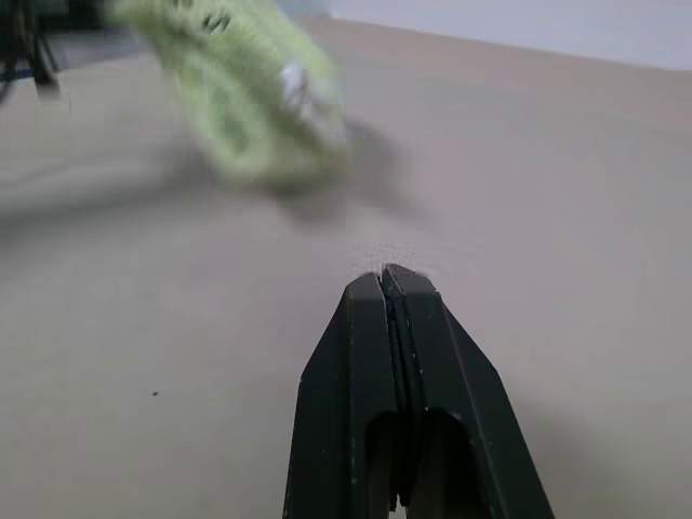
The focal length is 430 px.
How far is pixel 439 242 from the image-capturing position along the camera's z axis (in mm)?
233

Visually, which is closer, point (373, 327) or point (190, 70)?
point (373, 327)

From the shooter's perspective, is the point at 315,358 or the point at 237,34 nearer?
the point at 315,358

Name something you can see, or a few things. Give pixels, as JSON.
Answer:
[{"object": "towel", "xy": [250, 97]}]

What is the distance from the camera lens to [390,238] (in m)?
0.239

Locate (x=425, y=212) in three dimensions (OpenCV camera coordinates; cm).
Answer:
(5.1, -2.8, 25.7)

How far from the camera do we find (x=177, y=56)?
8.80 inches

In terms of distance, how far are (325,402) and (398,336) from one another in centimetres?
1.7

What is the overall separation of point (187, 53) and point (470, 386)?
0.223 metres

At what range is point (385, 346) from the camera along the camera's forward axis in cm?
6.7

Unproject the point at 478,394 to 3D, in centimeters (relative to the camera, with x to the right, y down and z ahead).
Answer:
(2.0, 2.0, 6.2)

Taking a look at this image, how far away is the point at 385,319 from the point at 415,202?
204 millimetres

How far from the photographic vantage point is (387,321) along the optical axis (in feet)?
0.241

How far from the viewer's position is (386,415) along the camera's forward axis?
2.30 inches

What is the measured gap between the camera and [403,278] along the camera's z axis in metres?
0.084

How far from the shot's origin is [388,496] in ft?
0.204

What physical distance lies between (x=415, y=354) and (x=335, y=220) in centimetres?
19.4
